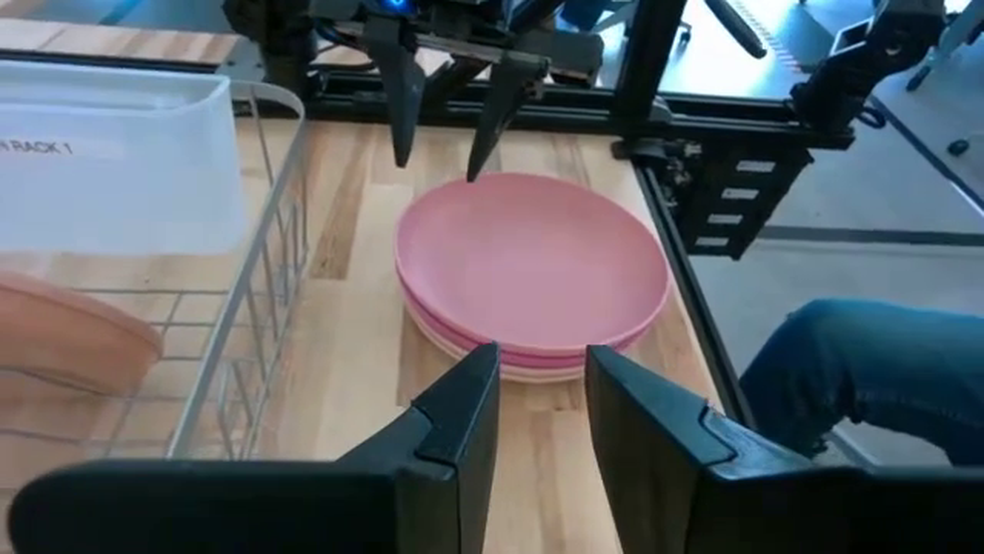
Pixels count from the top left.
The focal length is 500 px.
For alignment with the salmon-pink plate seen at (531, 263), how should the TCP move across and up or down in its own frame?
0.016 m to the right and 0.065 m down
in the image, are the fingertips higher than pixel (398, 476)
yes
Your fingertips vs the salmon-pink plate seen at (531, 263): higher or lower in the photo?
lower
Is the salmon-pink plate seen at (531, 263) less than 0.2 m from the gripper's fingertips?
no
